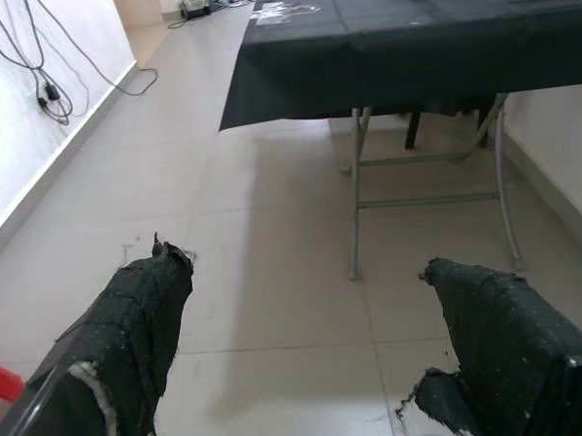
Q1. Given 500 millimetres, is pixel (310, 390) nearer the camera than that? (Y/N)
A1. N

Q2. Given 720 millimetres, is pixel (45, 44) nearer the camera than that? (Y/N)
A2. N

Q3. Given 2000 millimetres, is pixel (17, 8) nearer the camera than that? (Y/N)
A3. Y

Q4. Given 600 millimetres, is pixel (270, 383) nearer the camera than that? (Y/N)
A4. N

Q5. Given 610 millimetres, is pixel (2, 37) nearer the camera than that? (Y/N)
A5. N

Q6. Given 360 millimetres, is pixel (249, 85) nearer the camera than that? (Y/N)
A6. N

